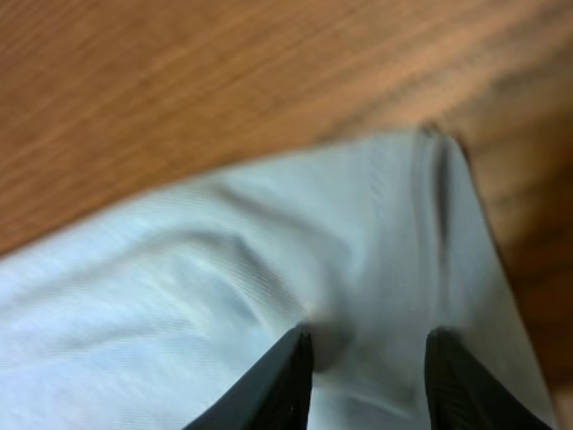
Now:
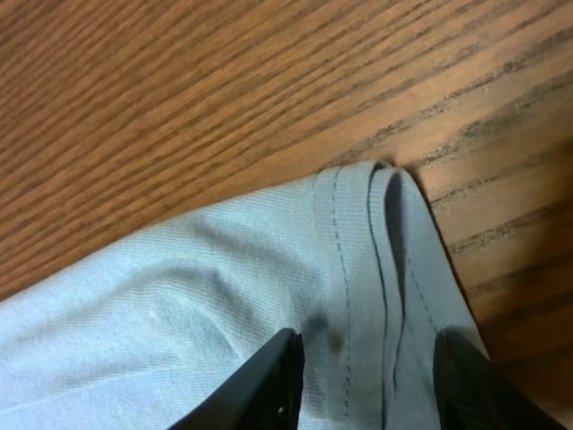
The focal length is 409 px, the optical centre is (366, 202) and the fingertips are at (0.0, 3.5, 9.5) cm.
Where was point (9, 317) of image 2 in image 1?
[9, 277]
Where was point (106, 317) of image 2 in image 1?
[116, 280]
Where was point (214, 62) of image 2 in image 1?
[222, 4]
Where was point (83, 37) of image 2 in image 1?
out of view
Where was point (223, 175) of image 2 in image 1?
[234, 127]
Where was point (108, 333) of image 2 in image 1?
[118, 296]
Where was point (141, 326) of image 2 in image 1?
[154, 290]
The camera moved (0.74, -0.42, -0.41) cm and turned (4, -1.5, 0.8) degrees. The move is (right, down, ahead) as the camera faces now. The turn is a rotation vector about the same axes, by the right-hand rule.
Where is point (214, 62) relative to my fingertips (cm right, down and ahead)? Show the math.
Match in image 1: (222, 4)
Lens distortion: small
With the camera's turn undone = (222, 4) rotated by (-4, 1.5, -0.8) degrees = (236, 42)
Disparity in x = 236 − 214 = 22 px
Pixels from centre = 236 − 366 = -130 px
Depth = (focal length × move right − pixels from centre × move ahead) / disparity = (409 × 0.74 − (-130) × (-0.41)) / 22 = (302.66 − 53.3) / 22 = 249.36 / 22 = 11.3 cm
Right of the camera = (x − centre x) × depth / focal length = (214 − 366) × 11.3 / 409 = -4.2 cm
Down from the camera = (y − centre y) × depth / focal length = (62 − 202) × 11.3 / 409 = -3.9 cm
From the fingertips = (right, down, depth) − fingertips = (-4.2, -3.9, 11.3) − (0.0, 3.5, 9.5) = (-4.2, -7.4, 1.8) cm
Between the fingers? no
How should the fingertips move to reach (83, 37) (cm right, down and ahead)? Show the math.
Match in image 1: out of view, so can't triangulate
Depth ≈ 12.9 cm
Right of the camera ≈ -9.1 cm
Down from the camera ≈ -5.3 cm
From the fingertips = (right, down, depth) − fingertips = (-9.1, -5.3, 12.9) − (0.0, 3.5, 9.5) = (-9.1, -8.8, 3.4) cm
Between the fingers? no
